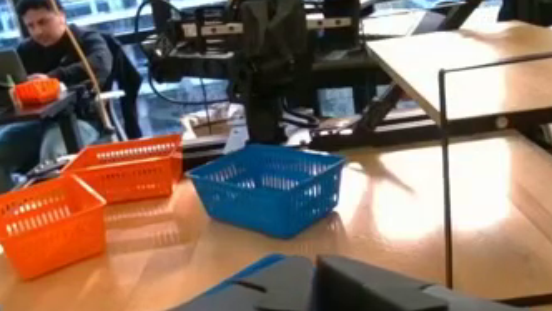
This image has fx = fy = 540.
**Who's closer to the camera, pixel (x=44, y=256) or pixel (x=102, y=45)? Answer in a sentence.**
Pixel (x=44, y=256) is nearer.

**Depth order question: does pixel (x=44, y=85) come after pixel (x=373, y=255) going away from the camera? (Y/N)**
Y.

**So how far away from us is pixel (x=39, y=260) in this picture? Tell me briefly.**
0.56 m.

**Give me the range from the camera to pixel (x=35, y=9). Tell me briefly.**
3.03 m or so.

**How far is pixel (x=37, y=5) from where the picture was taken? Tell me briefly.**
About 3.04 m from the camera.

